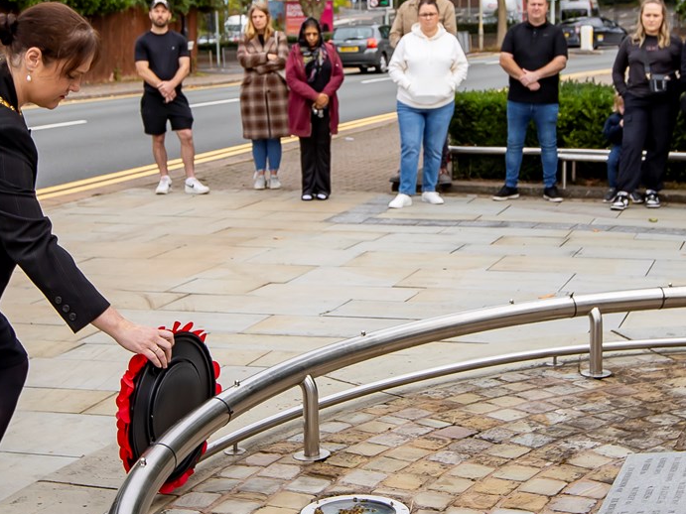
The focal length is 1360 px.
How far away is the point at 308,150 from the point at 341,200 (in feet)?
1.83

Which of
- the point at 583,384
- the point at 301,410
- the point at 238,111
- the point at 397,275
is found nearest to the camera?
the point at 301,410

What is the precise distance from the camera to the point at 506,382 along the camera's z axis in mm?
5901

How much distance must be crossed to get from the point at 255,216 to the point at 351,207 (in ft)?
3.02

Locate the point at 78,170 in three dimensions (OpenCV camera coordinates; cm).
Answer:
(-303, -100, 1547)

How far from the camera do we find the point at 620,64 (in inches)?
452

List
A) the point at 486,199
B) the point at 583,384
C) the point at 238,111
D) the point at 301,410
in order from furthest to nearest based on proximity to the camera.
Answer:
the point at 238,111
the point at 486,199
the point at 583,384
the point at 301,410

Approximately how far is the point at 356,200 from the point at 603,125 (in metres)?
2.37

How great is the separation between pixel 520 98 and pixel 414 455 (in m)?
7.58

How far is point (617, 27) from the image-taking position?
59292 mm

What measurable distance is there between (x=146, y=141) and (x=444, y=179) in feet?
23.2

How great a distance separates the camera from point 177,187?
13702mm

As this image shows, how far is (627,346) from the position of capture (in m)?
6.12

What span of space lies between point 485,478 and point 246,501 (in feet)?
2.67

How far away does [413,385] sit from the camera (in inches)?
230

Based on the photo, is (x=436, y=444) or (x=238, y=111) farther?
(x=238, y=111)

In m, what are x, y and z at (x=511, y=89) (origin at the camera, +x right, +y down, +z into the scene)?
(1.48, -1.47, 12.13)

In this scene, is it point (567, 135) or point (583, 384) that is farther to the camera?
point (567, 135)

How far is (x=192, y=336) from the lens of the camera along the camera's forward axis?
4439 mm

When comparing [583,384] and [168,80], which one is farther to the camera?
[168,80]

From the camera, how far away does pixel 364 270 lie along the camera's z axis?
8865 millimetres

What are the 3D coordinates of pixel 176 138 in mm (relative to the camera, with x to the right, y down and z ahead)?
(-2365, -1685, 19220)

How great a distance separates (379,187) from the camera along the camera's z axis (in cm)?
1332
